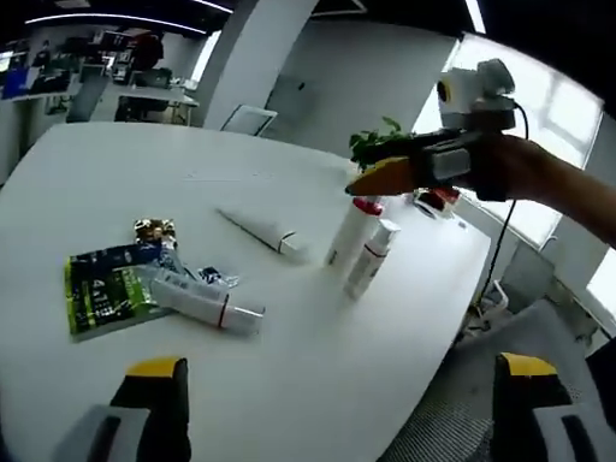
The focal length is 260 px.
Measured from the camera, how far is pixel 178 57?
4.18m

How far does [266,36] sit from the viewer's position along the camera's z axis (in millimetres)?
2268

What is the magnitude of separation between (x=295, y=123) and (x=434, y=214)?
269.9 centimetres

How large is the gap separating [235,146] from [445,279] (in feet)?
2.77

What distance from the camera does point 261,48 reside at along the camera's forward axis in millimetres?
2346

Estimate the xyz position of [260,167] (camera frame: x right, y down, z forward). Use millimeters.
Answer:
(-150, -196, 767)

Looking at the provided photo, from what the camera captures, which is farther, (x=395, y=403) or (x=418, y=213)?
(x=418, y=213)

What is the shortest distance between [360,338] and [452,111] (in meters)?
0.28

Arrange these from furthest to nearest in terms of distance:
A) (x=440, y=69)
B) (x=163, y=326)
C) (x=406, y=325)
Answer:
1. (x=440, y=69)
2. (x=406, y=325)
3. (x=163, y=326)

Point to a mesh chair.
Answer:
(457, 438)

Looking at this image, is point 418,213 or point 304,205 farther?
point 418,213

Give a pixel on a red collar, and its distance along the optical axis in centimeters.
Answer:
(366, 206), 34.0 centimeters

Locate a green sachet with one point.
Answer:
(102, 300)

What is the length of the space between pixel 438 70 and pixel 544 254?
87.21 inches

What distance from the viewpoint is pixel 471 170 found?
0.17 metres

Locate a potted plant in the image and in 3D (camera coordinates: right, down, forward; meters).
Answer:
(379, 148), at (0.079, -0.095, 0.272)

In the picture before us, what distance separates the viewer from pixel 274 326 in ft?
0.88

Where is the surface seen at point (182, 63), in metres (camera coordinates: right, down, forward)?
(-3.006, -3.803, 4.338)

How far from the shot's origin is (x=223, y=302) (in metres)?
0.23

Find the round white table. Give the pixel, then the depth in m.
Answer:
(313, 366), 0.236 m

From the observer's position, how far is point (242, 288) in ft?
0.99

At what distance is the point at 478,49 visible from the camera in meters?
1.78
